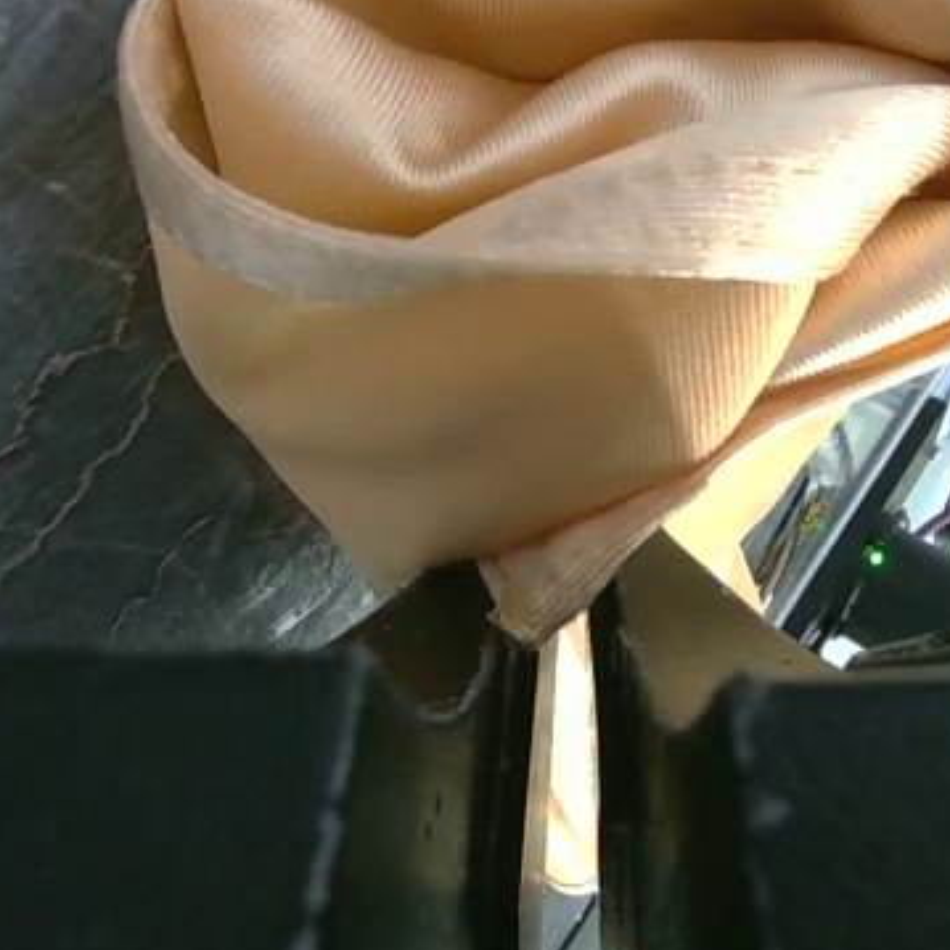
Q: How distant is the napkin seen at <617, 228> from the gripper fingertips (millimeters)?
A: about 83 millimeters
